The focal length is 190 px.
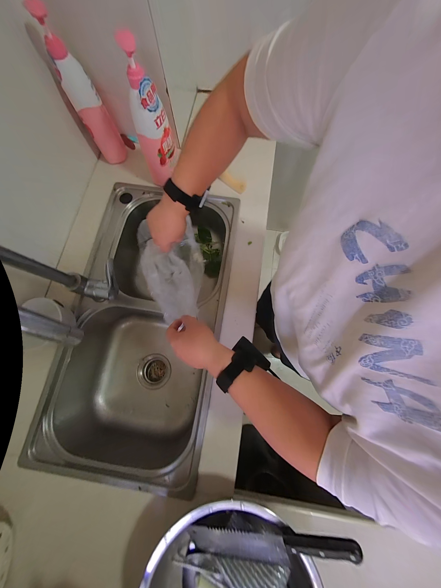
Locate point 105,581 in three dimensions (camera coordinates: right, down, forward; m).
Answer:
(-0.244, 0.610, 0.396)

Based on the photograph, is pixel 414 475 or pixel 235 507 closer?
pixel 414 475

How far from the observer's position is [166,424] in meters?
0.556

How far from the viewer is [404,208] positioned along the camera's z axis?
0.456 ft

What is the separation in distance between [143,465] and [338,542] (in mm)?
433

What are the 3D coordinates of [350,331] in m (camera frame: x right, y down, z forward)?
(0.130, 0.037, 0.187)

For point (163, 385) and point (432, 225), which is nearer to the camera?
point (432, 225)

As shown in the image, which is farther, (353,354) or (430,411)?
(353,354)

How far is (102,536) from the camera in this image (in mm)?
468

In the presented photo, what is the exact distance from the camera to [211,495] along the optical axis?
40.6 cm

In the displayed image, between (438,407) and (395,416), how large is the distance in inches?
1.26

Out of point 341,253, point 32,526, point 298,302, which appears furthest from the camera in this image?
point 32,526

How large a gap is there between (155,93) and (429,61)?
484 mm

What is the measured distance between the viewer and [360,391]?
6.74 inches

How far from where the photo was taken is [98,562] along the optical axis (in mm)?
424

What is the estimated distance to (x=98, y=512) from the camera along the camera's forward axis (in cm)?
51.1

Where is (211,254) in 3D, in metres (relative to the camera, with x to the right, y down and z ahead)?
(-0.034, -0.142, 0.677)

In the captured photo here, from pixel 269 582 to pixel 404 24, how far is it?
2.260 ft

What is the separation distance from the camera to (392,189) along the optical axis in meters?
0.142

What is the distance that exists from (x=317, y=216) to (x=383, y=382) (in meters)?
0.166

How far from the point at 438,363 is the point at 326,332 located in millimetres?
89

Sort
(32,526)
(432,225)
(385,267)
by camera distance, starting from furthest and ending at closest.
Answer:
1. (32,526)
2. (385,267)
3. (432,225)

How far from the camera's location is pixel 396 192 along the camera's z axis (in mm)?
141
